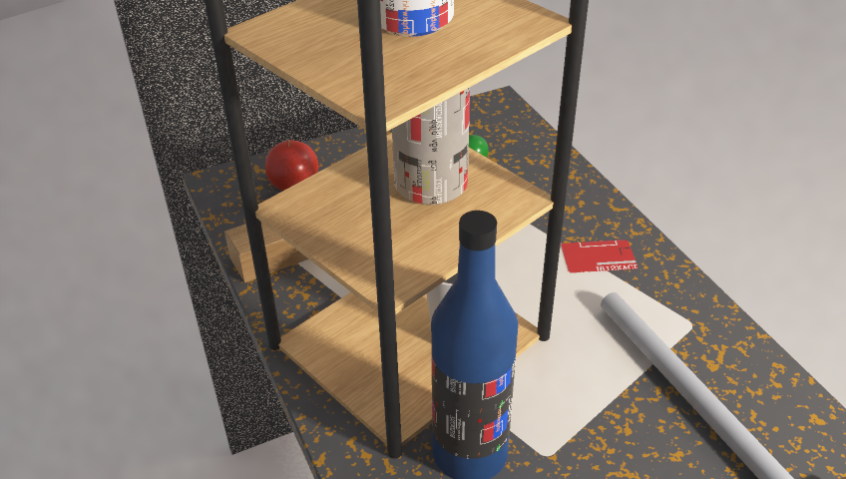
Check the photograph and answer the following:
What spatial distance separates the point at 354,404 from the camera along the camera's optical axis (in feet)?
3.100

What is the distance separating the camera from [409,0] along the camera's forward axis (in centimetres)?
72.2

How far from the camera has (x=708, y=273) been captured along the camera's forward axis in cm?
245.2

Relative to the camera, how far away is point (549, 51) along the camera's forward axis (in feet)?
11.049

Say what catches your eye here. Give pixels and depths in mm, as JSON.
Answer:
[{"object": "card", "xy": [599, 255], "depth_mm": 1123}]

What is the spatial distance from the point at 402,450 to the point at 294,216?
0.260 metres

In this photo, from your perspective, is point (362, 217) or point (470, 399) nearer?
point (470, 399)

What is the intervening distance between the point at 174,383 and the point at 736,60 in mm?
2307

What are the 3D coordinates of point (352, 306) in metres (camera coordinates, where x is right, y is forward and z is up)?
(-0.082, 1.053, -0.079)

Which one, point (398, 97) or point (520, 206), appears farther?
point (520, 206)

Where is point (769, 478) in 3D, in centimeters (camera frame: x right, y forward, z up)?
(32.9, 85.6, -22.7)

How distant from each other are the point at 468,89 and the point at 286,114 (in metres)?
0.779

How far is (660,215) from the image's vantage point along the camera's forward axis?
2.643 metres

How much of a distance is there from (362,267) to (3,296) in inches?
76.10

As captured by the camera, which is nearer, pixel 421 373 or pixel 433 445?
pixel 433 445

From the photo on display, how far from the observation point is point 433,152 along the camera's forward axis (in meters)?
0.838

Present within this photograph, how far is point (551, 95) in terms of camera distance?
3139 millimetres

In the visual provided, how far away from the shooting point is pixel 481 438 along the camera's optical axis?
0.835 m
